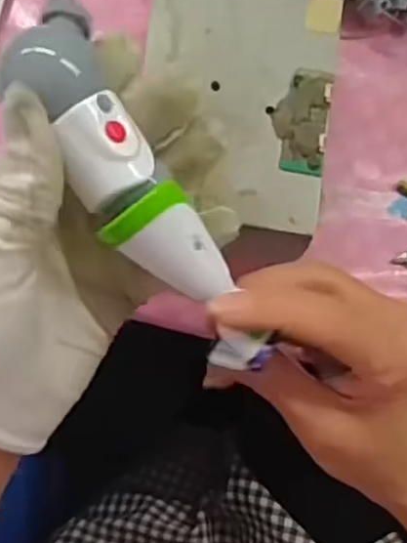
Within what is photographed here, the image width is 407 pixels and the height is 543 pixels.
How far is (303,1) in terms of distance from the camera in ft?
1.15

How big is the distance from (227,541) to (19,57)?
403mm

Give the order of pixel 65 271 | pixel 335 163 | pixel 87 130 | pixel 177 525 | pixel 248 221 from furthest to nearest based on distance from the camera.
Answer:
1. pixel 177 525
2. pixel 335 163
3. pixel 248 221
4. pixel 65 271
5. pixel 87 130

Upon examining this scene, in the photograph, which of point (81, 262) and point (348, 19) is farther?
point (348, 19)

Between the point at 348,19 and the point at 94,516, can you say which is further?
the point at 94,516

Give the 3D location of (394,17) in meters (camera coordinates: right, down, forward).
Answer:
(0.109, -0.143, 0.403)

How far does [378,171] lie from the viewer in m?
0.39

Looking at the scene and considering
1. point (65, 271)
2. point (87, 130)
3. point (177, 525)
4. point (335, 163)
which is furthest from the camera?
point (177, 525)

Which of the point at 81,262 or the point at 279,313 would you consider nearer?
the point at 279,313

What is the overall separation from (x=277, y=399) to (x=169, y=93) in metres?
0.12

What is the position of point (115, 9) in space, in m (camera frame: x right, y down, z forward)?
(-0.049, -0.145, 0.409)

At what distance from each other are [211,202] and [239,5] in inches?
3.96

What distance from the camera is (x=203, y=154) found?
256 mm

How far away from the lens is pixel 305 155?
1.084 ft

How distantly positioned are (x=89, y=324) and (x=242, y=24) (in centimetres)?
17.2

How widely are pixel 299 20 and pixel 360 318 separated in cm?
17.1

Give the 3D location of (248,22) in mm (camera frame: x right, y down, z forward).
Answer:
(22, -119, 347)

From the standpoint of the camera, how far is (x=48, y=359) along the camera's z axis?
0.840ft

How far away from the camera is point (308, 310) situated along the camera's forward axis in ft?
0.80

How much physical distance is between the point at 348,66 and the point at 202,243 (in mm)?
208

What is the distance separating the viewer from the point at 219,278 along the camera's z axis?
9.92 inches

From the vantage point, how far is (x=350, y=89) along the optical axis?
0.40 meters

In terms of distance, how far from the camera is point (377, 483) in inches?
11.08
